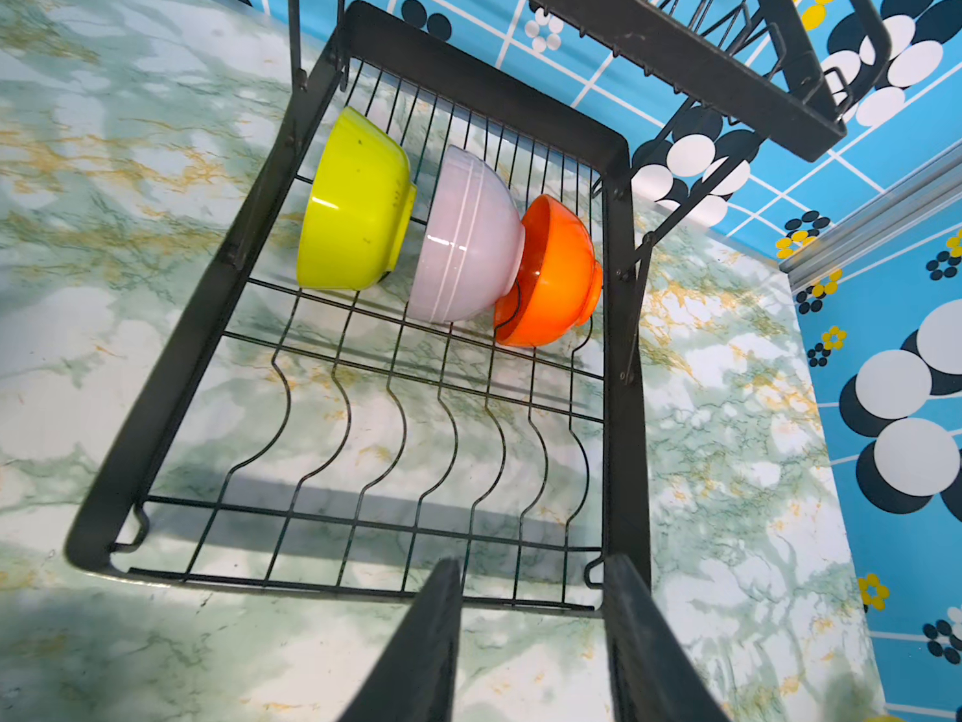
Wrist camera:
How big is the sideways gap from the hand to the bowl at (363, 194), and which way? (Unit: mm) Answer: left by 93
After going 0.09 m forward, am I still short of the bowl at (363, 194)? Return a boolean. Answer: True
